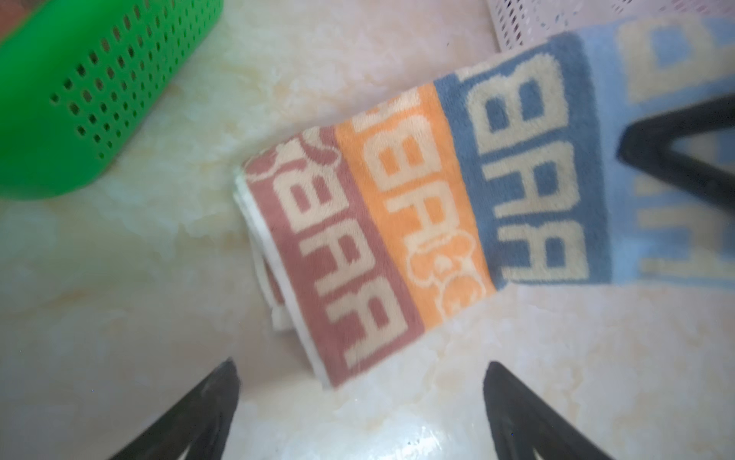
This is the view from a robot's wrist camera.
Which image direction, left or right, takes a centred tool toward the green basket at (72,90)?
left
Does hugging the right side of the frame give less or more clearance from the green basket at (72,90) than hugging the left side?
more
